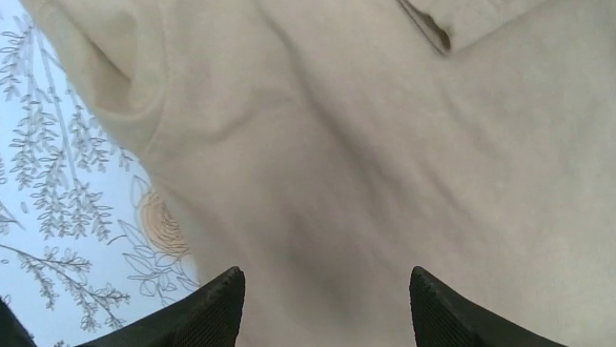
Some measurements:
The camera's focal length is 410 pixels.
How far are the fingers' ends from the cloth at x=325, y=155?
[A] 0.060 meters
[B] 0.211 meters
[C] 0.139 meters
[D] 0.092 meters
A

